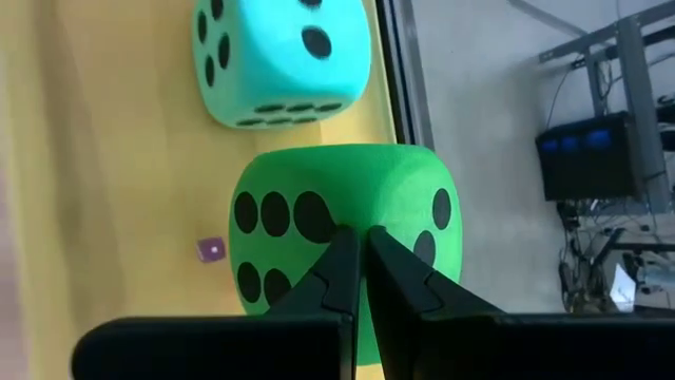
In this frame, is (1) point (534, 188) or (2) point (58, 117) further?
(1) point (534, 188)

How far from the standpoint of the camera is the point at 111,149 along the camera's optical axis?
0.622 feet

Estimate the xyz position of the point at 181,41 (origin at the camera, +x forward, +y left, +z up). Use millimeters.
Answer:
(217, 98, 94)

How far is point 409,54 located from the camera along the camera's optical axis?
13.07 inches

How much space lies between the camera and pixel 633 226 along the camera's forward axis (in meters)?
2.607

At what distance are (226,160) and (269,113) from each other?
5.3cm

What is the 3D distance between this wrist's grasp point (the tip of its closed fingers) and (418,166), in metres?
0.034

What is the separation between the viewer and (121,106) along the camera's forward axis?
0.194 m

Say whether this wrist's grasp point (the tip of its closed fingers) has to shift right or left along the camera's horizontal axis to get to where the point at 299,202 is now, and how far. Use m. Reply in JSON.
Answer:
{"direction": "left", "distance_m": 0.023}

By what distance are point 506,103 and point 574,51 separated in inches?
34.24

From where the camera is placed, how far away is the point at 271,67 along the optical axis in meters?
0.165

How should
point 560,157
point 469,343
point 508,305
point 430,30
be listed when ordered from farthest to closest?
point 560,157 → point 508,305 → point 430,30 → point 469,343

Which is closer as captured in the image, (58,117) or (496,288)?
(58,117)

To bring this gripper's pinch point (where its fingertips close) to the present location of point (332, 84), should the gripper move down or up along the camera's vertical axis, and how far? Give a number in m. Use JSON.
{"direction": "up", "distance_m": 0.075}

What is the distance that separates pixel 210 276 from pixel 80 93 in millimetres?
125

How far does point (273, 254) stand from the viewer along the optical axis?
12.9 cm

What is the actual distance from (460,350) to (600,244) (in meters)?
3.253

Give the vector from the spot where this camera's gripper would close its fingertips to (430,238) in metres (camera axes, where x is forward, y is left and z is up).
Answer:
(0.013, -0.023, 0.001)

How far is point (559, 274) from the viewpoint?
236.5 centimetres

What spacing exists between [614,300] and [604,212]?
0.801 meters

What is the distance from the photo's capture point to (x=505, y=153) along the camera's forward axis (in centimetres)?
210.8

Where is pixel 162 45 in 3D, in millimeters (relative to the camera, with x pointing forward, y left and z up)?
(210, 106, 88)

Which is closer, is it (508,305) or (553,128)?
(508,305)

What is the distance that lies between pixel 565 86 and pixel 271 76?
121.89 inches

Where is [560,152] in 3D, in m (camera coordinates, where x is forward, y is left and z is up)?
(2.231, -1.465, 0.244)

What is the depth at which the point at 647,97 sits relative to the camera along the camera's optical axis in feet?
6.570

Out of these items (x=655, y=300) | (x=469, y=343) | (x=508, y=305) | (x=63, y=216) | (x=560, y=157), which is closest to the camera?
(x=469, y=343)
